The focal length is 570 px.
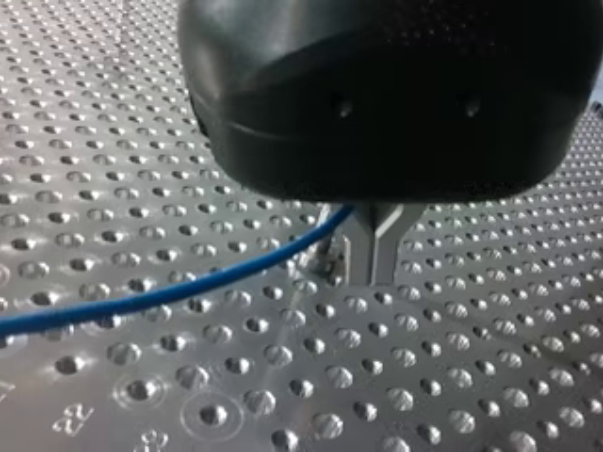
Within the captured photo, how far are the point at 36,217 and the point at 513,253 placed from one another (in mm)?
215

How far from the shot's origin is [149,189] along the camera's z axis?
0.24 m

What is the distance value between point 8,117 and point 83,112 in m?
0.03

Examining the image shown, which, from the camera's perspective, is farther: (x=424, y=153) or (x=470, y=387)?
(x=470, y=387)

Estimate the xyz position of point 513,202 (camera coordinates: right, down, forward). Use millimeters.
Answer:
(128, -14, 340)

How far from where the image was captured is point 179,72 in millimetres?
377

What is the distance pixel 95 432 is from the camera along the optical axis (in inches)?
5.45

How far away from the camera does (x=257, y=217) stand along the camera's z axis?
0.24 m

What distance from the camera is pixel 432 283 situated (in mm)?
237

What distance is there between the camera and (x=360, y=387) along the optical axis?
0.17 m

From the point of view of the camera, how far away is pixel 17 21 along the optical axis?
14.71 inches

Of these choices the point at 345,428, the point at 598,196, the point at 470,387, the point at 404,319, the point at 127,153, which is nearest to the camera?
the point at 345,428

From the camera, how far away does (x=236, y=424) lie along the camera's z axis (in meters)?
0.15

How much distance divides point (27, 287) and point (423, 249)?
16.2 centimetres

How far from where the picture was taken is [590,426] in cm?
18.6

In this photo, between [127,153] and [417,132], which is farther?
[127,153]

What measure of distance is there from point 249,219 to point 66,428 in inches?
4.76

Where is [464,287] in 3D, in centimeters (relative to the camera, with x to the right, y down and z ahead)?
(7.0, 2.6, 24.3)

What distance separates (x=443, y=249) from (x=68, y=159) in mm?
170

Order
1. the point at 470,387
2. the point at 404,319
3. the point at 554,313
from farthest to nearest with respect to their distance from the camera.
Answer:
the point at 554,313 > the point at 404,319 > the point at 470,387

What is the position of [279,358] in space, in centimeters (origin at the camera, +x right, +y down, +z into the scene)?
(-0.7, 4.1, 17.6)

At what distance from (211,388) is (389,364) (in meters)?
0.06

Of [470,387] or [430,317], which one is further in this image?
[430,317]
